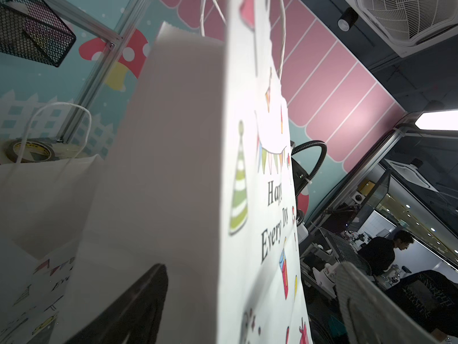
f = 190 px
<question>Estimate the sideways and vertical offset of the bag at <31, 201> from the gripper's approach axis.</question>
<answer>0.363 m to the left / 0.104 m down</answer>
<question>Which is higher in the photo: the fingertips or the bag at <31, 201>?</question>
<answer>The bag at <31, 201></answer>
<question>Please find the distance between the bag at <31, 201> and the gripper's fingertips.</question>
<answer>Approx. 0.427 m</answer>
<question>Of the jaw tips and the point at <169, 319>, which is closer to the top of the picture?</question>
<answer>The jaw tips</answer>
